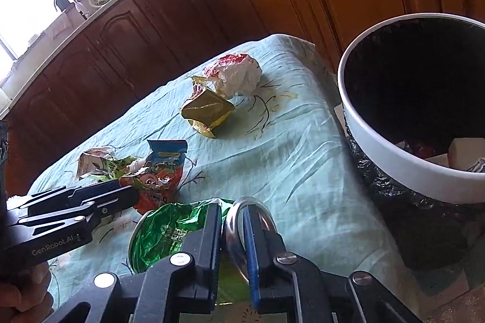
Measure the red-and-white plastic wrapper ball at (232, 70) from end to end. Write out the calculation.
True size ≈ 5.4 cm
Edges: (222, 56), (250, 95)
Size in the image = √((250 - 222)² + (95 - 56)²) = 48 px
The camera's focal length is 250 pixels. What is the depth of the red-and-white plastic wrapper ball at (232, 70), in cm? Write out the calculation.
Distance from the camera = focal length × true size / size in the image = 250 × 5.4 / 48 = 28.1 cm
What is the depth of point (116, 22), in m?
1.23
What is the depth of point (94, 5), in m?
1.41
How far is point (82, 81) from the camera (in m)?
1.30
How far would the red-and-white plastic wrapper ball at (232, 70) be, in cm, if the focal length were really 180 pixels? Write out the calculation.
Distance from the camera = focal length × true size / size in the image = 180 × 5.4 / 48 = 20.3 cm
